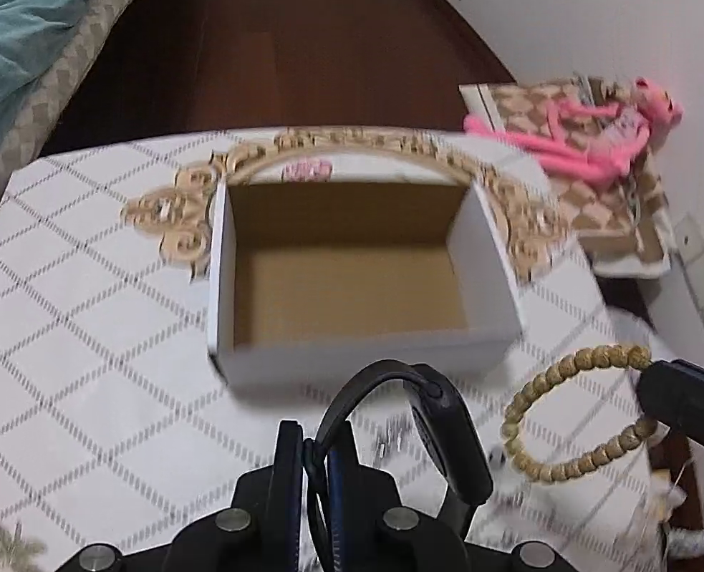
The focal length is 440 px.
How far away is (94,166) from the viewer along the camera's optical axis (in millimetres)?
362

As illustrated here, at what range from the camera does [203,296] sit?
0.306 metres

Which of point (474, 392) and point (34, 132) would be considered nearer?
point (474, 392)

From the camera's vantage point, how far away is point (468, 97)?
35.95 inches

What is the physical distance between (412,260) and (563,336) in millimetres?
140

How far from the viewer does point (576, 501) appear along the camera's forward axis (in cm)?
25.9

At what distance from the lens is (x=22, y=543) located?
19.1 centimetres

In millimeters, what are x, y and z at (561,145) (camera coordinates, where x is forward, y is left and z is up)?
(801, -432, 292)

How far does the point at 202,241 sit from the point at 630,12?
3.321 feet

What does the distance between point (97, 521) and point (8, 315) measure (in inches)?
7.17

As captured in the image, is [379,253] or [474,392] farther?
[379,253]

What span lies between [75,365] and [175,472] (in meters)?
0.109

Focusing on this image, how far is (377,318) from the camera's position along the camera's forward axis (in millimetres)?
311

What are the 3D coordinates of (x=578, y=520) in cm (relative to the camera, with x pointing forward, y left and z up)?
(25.1, -16.6, -16.2)

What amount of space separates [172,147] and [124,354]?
0.213 m

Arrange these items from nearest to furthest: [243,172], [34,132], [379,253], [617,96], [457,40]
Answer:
[379,253], [243,172], [34,132], [617,96], [457,40]

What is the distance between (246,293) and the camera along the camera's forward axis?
30.8 cm

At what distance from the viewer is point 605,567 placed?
0.765ft

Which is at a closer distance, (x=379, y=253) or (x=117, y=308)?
(x=117, y=308)

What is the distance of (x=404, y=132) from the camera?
1.402 ft

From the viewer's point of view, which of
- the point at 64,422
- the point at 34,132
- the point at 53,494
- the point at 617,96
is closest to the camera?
the point at 53,494

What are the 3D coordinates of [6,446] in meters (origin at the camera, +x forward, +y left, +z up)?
(0.222, 0.240, -0.109)

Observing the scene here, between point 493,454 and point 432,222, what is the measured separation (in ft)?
0.579
